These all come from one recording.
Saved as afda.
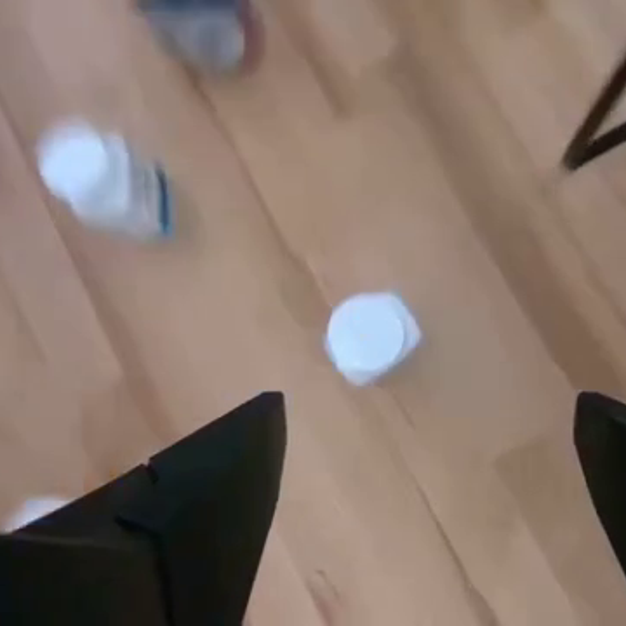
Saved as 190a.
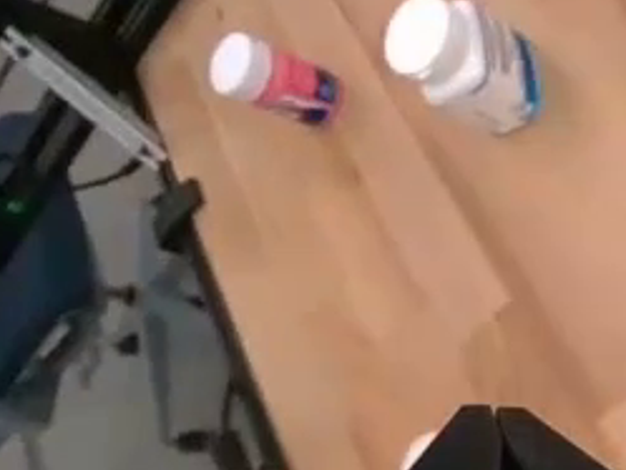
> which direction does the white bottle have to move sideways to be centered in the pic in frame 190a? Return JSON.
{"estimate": "left"}
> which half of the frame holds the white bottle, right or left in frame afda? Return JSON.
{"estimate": "left"}
